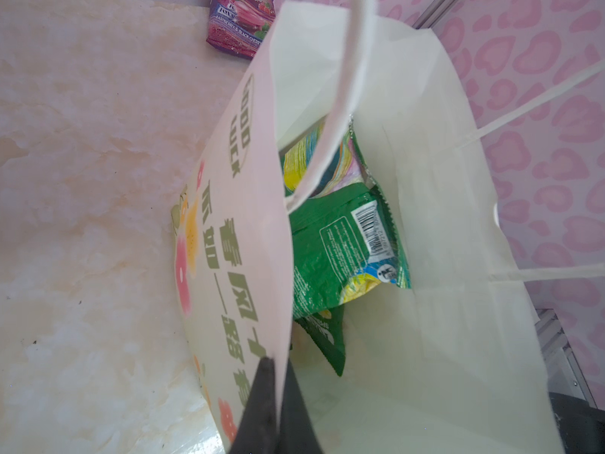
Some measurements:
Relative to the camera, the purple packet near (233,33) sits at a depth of 0.384 metres.
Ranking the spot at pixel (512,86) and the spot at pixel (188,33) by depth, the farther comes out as the spot at pixel (512,86).
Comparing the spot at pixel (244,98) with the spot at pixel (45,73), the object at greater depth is the spot at pixel (45,73).
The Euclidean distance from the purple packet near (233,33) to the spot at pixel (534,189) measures 0.707 metres.
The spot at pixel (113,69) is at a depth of 0.316 metres.
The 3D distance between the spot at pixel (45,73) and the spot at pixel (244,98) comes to 0.371 metres.
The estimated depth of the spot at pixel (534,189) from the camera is 0.639 metres.
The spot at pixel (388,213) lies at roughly 0.185 metres from the camera.
